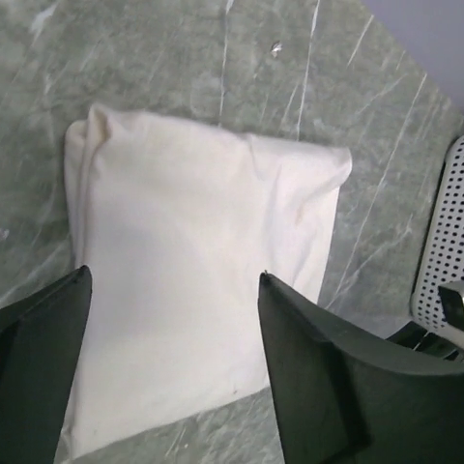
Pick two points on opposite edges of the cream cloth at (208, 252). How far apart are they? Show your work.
Physical size: about 21.9 cm
Edge pixels: (207, 126), (210, 408)
Size in pixels = sqrt((210 - 207)^2 + (408 - 126)^2) = 282 px
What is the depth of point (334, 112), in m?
0.376
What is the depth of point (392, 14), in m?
0.379
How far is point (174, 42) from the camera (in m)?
0.253
